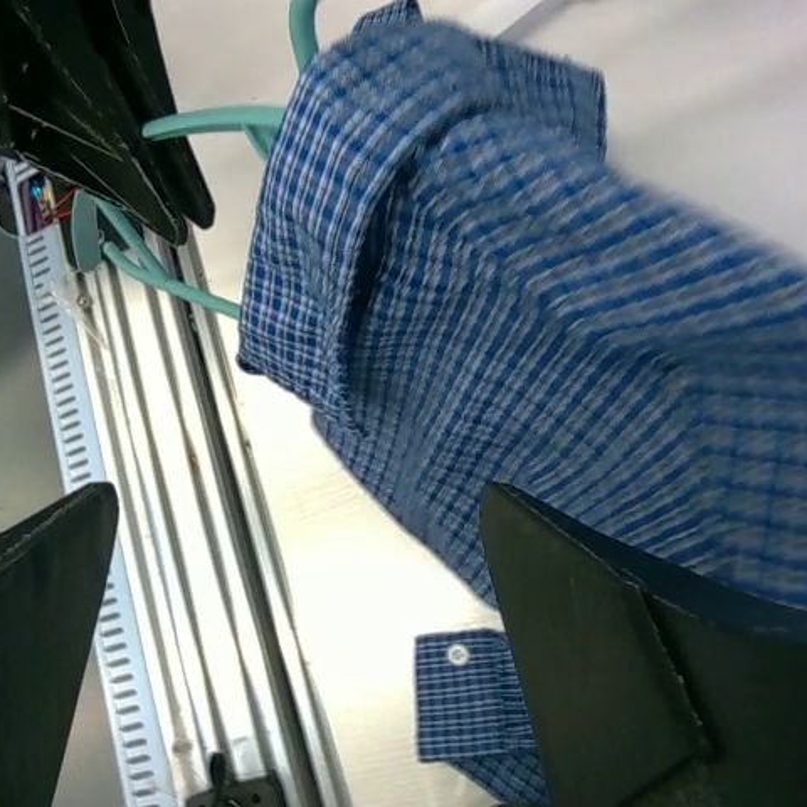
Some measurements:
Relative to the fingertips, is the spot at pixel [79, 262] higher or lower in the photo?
higher
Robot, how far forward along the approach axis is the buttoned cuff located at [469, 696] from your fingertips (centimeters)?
about 4.0 cm
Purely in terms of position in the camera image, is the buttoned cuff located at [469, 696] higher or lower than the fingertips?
lower
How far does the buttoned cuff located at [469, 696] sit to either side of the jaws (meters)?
0.100 m right
